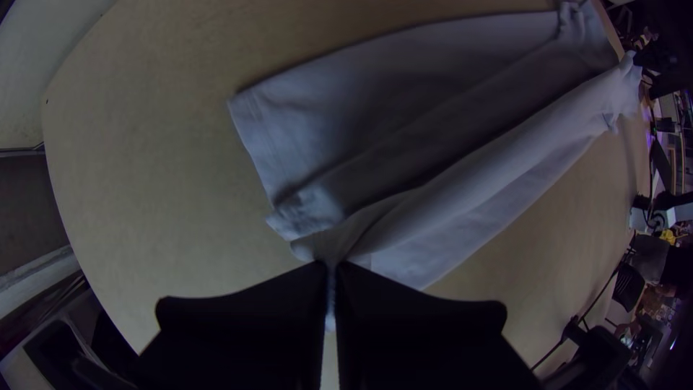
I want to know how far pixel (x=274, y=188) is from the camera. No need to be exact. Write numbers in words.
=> Eighteen centimetres.
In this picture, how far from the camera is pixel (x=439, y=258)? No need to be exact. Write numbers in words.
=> Eighteen centimetres.
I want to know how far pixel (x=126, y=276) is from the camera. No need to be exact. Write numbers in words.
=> Nineteen centimetres.
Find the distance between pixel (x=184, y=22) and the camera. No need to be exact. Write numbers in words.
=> Sixteen centimetres.
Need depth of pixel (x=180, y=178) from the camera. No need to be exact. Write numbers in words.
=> Eighteen centimetres.
